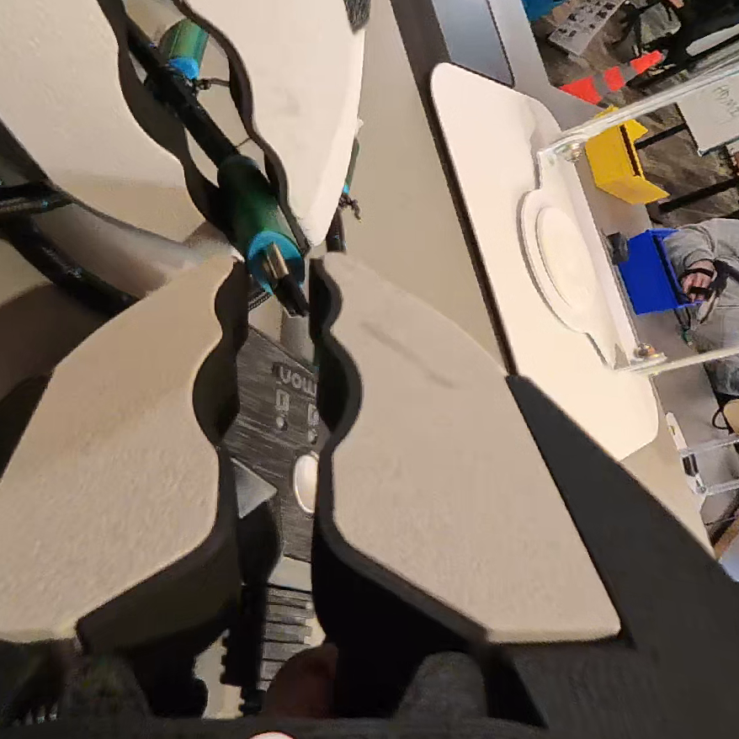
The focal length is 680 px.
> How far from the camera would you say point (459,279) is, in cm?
31.9
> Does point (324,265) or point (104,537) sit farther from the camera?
point (324,265)
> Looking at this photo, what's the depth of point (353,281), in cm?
11.6
